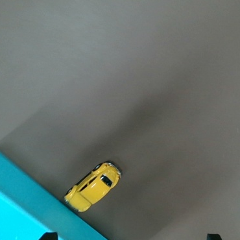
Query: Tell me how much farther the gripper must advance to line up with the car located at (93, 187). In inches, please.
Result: around 10.5 inches
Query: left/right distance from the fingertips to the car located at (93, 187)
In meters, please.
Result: 0.087 meters left
